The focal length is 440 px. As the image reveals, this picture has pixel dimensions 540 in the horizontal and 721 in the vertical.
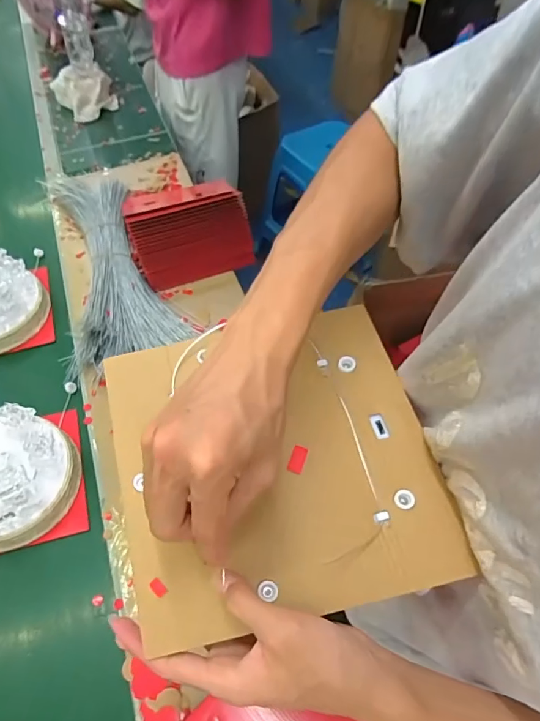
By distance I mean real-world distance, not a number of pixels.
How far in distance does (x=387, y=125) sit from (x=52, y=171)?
1.090m

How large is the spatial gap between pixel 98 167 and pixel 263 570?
3.926ft

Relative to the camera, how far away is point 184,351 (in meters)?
0.350

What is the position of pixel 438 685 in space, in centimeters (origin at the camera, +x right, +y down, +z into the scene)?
(10.0, 19.4, 24.9)

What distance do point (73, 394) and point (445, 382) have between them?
637 millimetres

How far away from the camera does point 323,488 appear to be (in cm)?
30.0

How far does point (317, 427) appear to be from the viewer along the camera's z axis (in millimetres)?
328

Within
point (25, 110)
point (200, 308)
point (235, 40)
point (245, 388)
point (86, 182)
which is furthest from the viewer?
point (25, 110)

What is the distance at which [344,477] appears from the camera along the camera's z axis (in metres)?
0.308

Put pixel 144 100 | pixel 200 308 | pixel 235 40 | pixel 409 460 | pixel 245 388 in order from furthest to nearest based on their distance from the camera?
pixel 144 100 > pixel 235 40 > pixel 200 308 > pixel 409 460 > pixel 245 388

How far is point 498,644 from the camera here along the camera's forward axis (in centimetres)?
26.5

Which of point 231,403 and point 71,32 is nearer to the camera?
point 231,403

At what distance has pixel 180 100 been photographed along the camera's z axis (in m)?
1.305

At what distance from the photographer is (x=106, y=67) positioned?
1.558 metres

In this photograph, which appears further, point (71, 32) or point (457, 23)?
point (457, 23)

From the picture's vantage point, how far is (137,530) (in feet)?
0.898

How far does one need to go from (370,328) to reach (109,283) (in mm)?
639

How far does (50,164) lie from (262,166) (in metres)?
0.949

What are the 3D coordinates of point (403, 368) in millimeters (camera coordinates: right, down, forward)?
(94, 9, 334)

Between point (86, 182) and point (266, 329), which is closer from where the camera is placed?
point (266, 329)

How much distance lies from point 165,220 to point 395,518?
71.6cm

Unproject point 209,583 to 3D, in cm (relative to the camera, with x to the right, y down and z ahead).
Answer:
(-3.9, 14.3, 26.1)

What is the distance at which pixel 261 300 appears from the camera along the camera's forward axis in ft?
0.880
